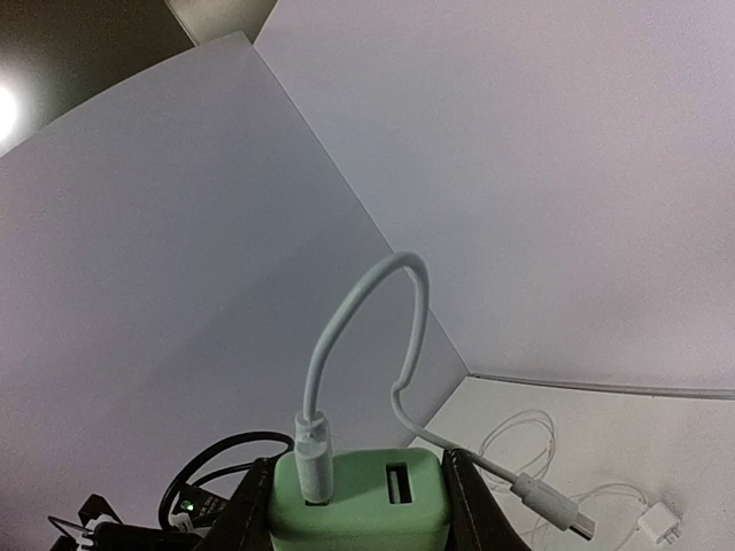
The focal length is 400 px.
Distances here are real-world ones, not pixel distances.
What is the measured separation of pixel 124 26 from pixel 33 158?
0.66 meters

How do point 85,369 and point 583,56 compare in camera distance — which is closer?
point 583,56

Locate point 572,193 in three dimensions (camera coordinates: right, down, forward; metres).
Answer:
(0.290, -0.113, 0.478)

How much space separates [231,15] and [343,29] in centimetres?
45.7

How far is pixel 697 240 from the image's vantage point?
0.37 metres

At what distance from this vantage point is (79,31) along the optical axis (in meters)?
0.81

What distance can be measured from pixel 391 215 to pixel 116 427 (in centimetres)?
65.9

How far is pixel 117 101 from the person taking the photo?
0.60 meters

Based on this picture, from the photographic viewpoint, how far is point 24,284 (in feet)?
1.63

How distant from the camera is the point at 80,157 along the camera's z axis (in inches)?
22.12

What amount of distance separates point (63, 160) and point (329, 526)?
746 mm

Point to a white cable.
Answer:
(325, 343)

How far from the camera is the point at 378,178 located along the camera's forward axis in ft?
2.47

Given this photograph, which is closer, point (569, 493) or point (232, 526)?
point (232, 526)

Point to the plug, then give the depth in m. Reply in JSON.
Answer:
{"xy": [358, 503], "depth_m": 0.078}

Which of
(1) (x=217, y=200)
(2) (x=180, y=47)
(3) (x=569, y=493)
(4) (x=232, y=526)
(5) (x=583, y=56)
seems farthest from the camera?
(2) (x=180, y=47)

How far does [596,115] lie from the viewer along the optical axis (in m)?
0.39

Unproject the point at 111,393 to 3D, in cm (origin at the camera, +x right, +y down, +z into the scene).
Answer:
(-41.5, 19.6, 55.5)

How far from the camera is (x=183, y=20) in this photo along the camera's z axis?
0.95 m
